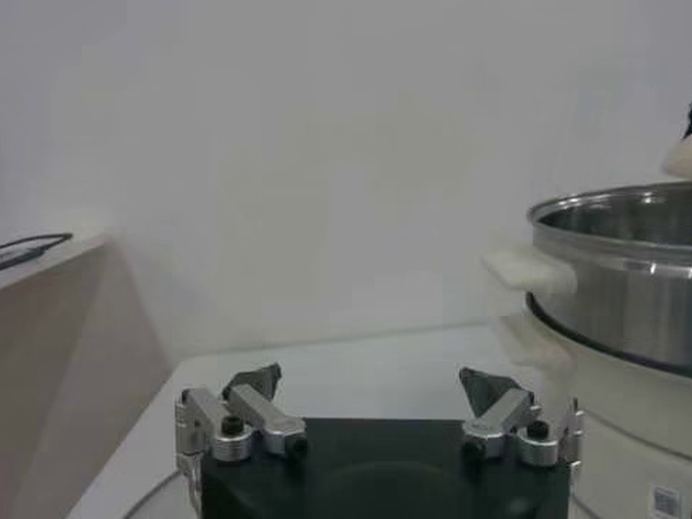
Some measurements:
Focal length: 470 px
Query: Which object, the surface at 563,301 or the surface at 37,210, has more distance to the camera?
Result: The surface at 37,210 is the more distant one.
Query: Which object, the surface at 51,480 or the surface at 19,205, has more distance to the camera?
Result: The surface at 51,480 is the more distant one.
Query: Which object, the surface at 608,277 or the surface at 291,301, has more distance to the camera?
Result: The surface at 291,301 is the more distant one.
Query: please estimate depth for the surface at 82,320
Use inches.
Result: About 28.2 inches.
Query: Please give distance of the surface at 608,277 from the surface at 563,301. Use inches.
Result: 1.7 inches or so.
